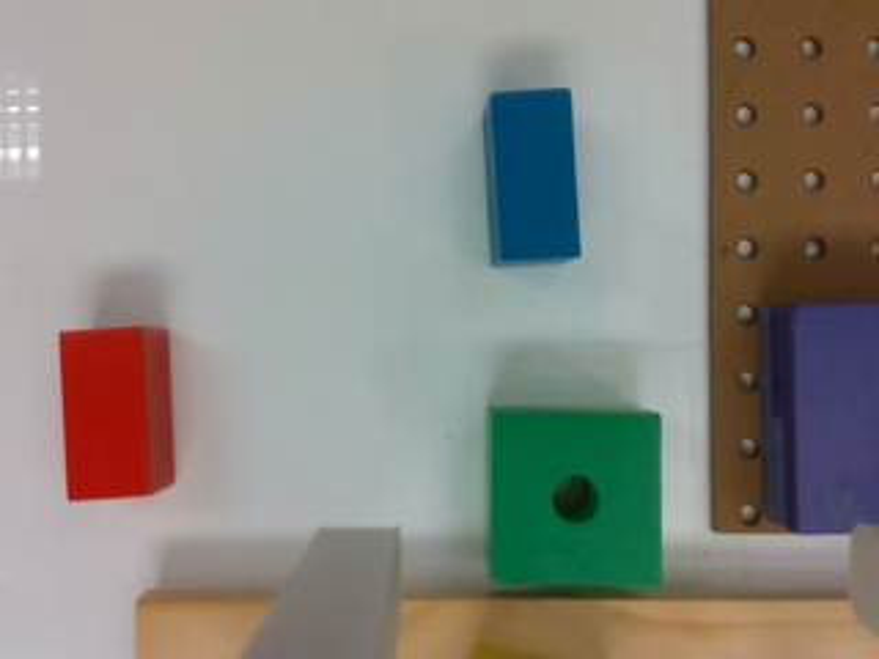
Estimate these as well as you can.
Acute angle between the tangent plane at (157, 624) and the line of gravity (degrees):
88
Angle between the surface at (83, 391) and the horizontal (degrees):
1
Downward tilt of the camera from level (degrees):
90
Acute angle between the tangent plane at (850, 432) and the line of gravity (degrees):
87
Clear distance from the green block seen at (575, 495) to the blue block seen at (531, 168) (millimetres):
51
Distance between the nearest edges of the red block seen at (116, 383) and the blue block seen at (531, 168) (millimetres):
124
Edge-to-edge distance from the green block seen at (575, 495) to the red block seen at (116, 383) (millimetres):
118
